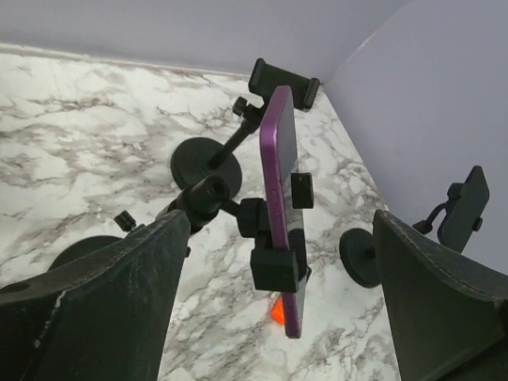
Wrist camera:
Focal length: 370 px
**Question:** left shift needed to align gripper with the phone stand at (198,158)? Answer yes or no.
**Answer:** Yes.

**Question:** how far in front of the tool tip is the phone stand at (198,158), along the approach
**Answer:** Projected onto the approach axis, the distance from the fingertips to the phone stand at (198,158) comes to 11.0 inches.

